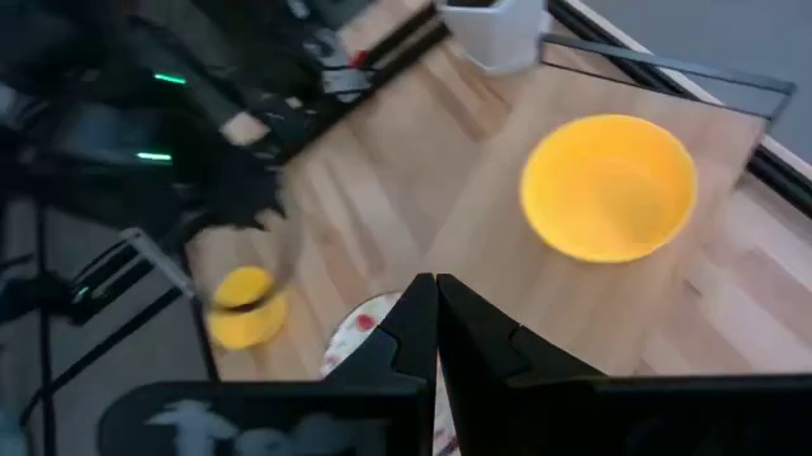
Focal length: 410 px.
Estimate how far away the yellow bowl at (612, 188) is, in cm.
31.9
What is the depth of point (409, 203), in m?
0.599
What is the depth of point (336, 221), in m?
0.639
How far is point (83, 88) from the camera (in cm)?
25.3
